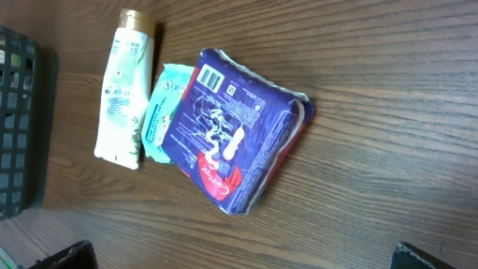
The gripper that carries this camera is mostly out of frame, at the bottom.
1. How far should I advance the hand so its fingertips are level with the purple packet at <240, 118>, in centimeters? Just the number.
19.2
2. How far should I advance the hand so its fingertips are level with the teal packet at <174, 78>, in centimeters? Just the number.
30.8
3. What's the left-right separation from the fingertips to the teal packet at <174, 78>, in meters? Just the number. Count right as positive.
-0.086
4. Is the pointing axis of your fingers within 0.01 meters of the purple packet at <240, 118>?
No.
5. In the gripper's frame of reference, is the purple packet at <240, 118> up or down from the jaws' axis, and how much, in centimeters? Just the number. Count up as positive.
-2.1
